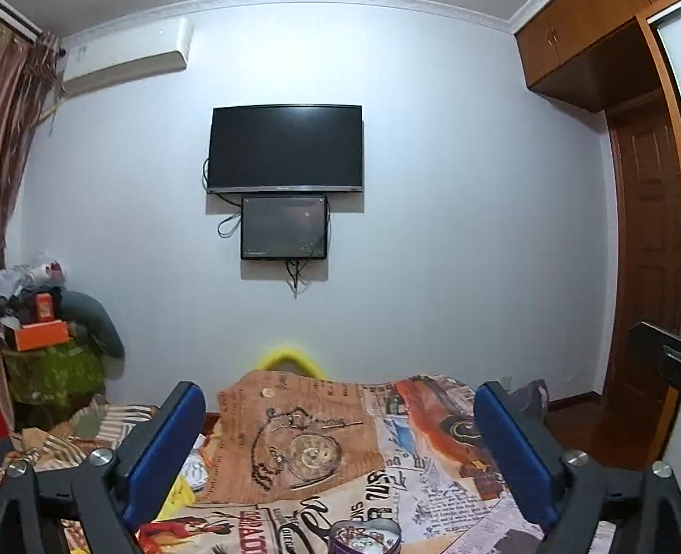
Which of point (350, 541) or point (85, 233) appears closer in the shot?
point (350, 541)

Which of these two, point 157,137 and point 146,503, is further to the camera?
point 157,137

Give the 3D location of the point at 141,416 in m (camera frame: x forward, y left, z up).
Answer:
(0.963, 0.683, -0.472)

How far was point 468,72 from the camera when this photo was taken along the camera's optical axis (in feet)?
5.394

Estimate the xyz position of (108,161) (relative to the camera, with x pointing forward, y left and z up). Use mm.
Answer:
(1476, 1251, 639)

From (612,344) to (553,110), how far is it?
5.170 feet

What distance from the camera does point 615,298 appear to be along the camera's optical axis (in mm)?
1724

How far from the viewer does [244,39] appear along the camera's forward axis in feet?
4.954

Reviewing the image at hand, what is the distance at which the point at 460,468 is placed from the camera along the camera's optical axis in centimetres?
67.0

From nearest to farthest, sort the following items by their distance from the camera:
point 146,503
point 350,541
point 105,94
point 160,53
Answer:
point 146,503
point 350,541
point 160,53
point 105,94

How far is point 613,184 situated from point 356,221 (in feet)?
5.868

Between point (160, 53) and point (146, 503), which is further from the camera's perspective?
point (160, 53)

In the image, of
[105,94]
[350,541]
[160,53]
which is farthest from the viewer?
[105,94]

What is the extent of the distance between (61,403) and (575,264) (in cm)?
280.7

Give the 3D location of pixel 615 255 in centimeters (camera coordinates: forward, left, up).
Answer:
(172.8, -181.6, 16.0)

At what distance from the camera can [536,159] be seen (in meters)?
1.712

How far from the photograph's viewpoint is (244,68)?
1.525 metres

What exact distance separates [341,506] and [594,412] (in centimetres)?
213.5

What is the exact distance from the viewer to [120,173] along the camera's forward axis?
4.883 feet

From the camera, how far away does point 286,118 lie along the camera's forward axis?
1504 millimetres

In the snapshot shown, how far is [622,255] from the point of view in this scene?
65.00 inches

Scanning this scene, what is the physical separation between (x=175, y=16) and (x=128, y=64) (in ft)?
1.477

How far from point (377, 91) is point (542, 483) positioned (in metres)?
1.848
